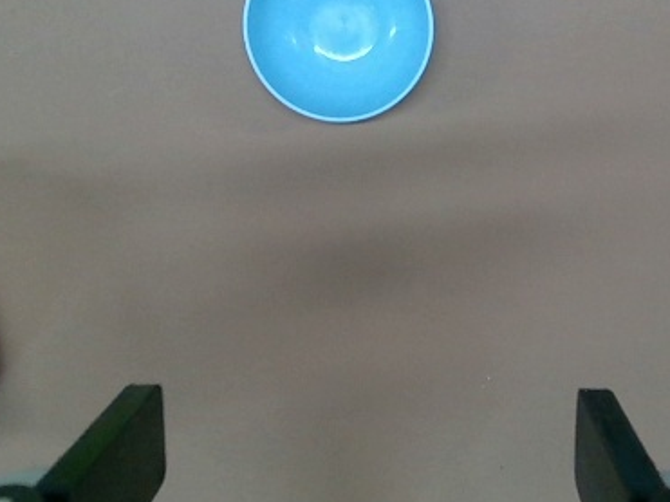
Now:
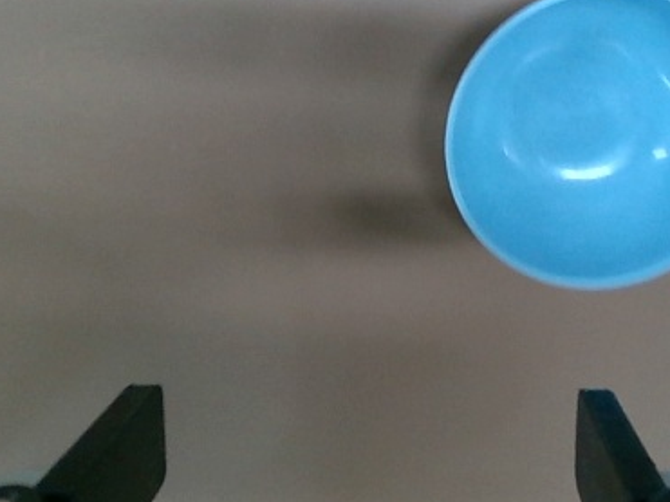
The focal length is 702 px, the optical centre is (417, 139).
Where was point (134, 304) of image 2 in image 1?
[96, 211]
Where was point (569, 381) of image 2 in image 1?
[395, 212]
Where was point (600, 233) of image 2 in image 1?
[370, 94]
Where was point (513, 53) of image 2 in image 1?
out of view
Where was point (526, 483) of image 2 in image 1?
[387, 295]
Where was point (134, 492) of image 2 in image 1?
on the gripper
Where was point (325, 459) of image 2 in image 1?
[245, 302]
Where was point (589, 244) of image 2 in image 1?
[363, 101]
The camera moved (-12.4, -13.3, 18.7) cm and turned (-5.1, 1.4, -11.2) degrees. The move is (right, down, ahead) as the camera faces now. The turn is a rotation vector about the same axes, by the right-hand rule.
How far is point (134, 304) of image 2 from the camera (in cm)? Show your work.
Same point in image 1: (96, 211)
Lens distortion: small
With the camera's turn undone = (96, 211) rotated by (5.1, -1.4, 11.2) degrees = (74, 83)
Disparity in y = 83 - 304 = -221 px
Pixels from centre = 83 - 139 = -56 px
Depth = (focal length * move down - pixels from centre * move ahead) / disparity = (702 * (-13.3) - (-56) * 18.7) / (-221) = (-9336.6 - (-1047.2)) / (-221) = -8289.4 / (-221) = 37.5 cm
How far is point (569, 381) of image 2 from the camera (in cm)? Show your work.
Same point in image 1: (395, 212)
Lens distortion: small
With the camera's turn undone = (395, 212) rotated by (5.1, -1.4, 11.2) degrees = (370, 142)
Disparity in y = 142 - 381 = -239 px
Pixels from centre = 142 - 139 = 3 px
Depth = (focal length * move down - pixels from centre * move ahead) / disparity = (702 * (-13.3) - 3 * 18.7) / (-239) = (-9336.6 - 56.1) / (-239) = -9392.7 / (-239) = 39.3 cm
